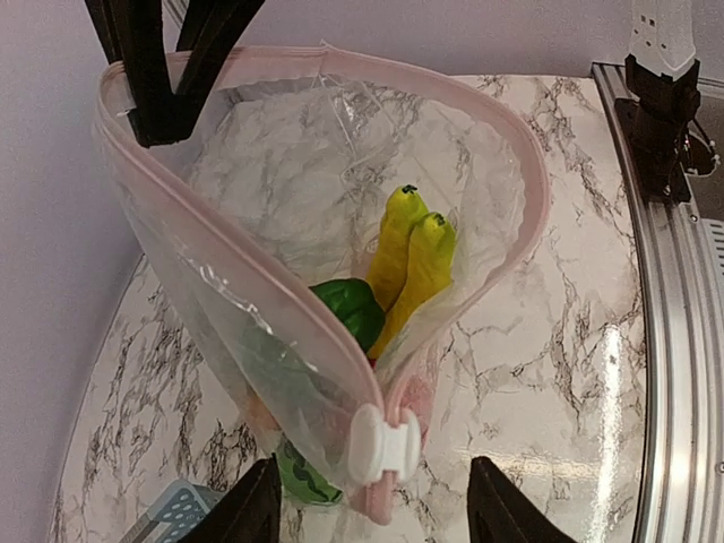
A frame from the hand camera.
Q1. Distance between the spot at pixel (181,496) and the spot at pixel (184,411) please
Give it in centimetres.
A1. The distance is about 14.5 centimetres.

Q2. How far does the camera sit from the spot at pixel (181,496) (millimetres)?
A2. I'd estimate 270 millimetres.

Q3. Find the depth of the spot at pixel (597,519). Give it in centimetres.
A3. Approximately 23.8 centimetres.

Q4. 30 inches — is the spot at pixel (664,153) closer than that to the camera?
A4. Yes.

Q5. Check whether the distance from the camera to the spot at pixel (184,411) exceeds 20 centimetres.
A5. Yes.

